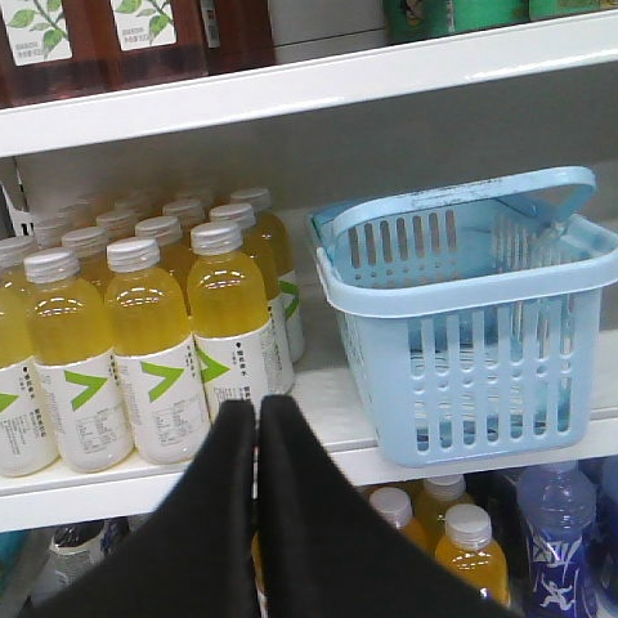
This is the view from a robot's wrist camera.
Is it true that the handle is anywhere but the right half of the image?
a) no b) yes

a

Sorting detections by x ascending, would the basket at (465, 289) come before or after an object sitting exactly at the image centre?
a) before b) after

b

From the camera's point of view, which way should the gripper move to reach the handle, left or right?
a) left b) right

b

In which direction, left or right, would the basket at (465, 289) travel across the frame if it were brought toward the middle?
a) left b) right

a

